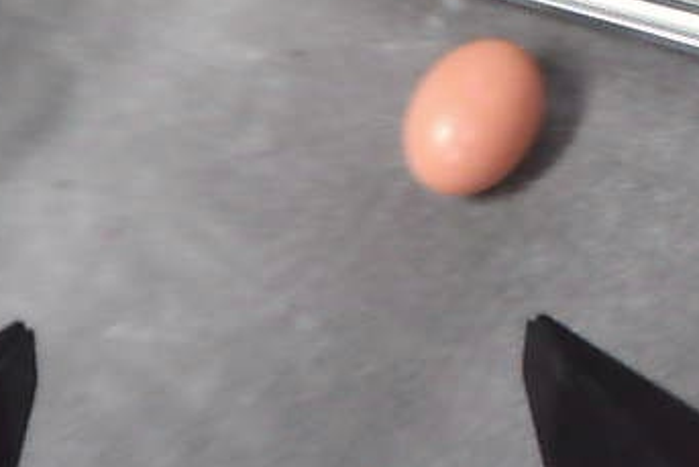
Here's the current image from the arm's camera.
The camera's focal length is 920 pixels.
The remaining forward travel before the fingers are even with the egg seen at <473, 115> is 18.7 cm.
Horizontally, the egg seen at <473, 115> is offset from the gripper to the right.
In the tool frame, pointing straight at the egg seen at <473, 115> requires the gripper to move down.
